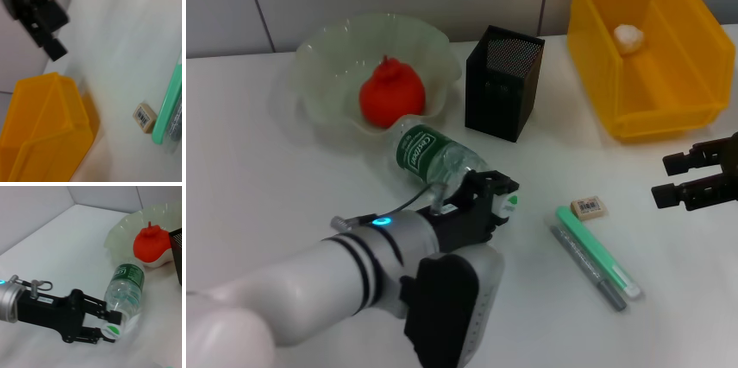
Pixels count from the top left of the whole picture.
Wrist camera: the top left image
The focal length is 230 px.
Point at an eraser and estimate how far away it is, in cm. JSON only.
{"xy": [145, 118], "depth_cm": 27.0}
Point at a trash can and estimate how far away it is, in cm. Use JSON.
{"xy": [43, 129], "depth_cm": 48.7}
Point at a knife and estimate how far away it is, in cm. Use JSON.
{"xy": [176, 87], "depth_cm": 23.7}
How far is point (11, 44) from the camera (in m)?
0.63
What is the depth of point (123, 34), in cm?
35.5
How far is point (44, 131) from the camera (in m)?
0.49
